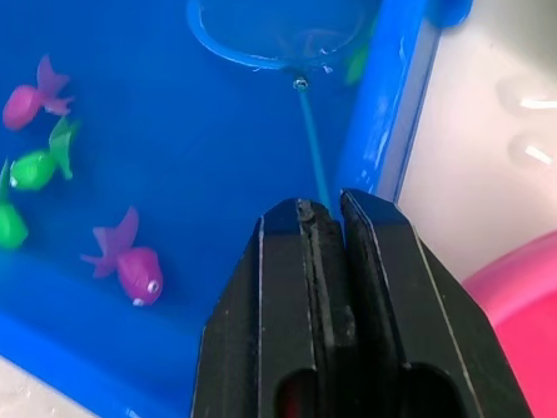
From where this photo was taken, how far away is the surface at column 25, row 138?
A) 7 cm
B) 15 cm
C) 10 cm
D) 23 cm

D

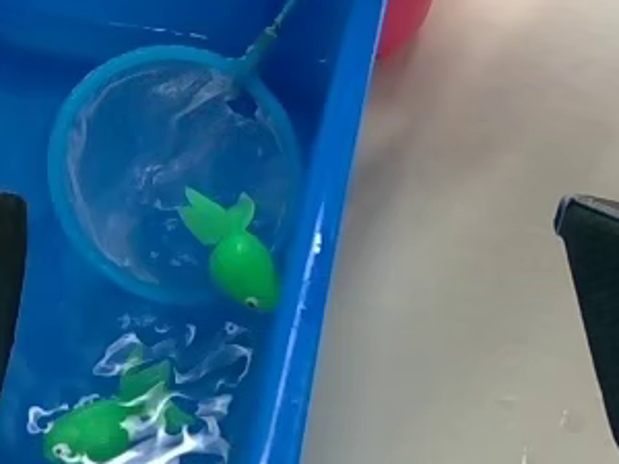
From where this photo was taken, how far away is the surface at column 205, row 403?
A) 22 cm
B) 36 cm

A

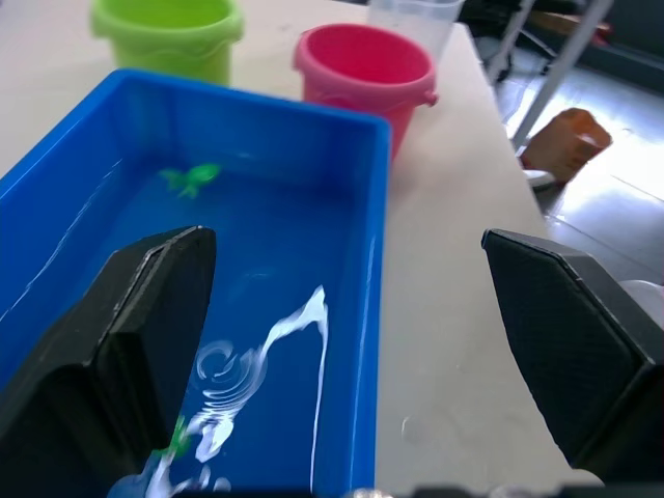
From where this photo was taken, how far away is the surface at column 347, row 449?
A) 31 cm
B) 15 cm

B

